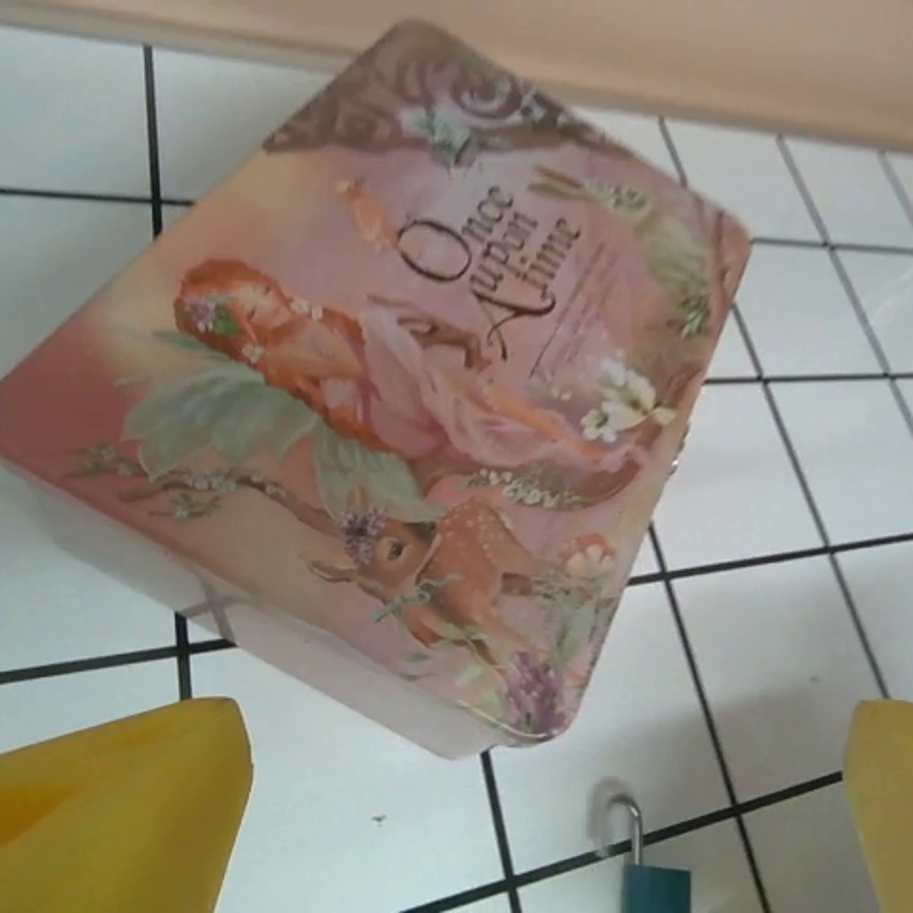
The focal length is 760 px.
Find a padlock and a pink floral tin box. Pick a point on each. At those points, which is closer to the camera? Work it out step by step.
Padlock: at (653, 881), depth ≈ 27.5 cm
Pink floral tin box: at (387, 362), depth ≈ 23.8 cm
Depths: 23.8 < 27.5
Closer to the camera: pink floral tin box
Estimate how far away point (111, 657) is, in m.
0.252
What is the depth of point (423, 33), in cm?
31.2
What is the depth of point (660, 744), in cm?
30.6
